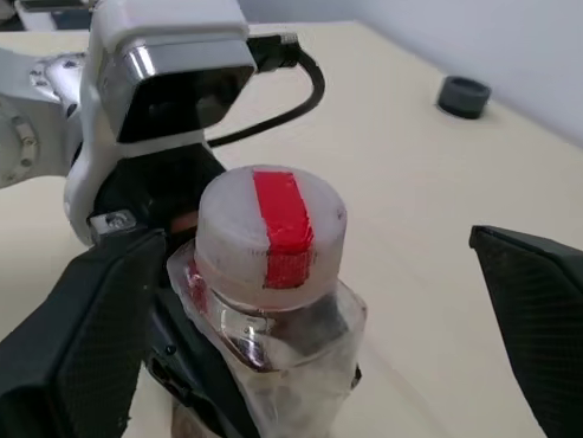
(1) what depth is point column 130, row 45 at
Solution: 5.0 inches or so.
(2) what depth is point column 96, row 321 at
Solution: 2.6 inches or so.
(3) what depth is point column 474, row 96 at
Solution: 23.7 inches or so.
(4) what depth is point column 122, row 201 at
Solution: 6.9 inches or so.
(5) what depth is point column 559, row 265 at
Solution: 3.0 inches or so.
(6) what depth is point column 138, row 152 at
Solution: 6.9 inches or so.
